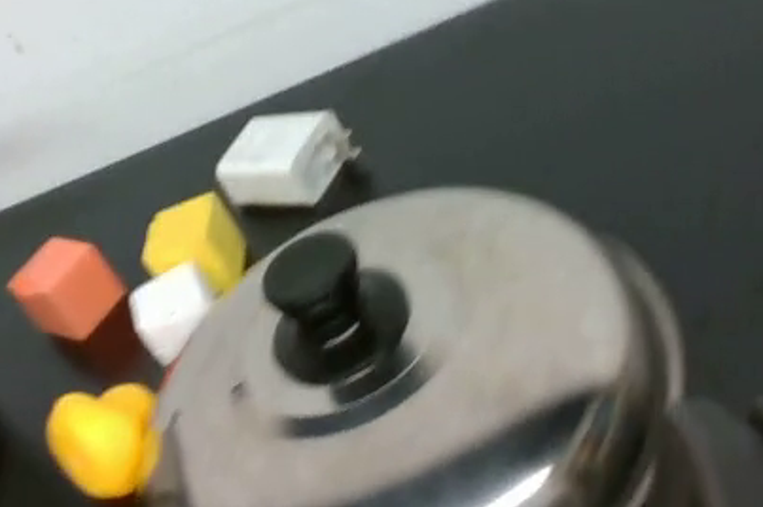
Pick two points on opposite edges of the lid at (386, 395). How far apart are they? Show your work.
True span ≈ 19.7 cm
Edges: (161, 395), (680, 395)
Span in the image = 680 - 161 = 519 px
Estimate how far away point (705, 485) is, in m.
0.097
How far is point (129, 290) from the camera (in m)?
0.605
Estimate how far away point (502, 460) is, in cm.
36.8
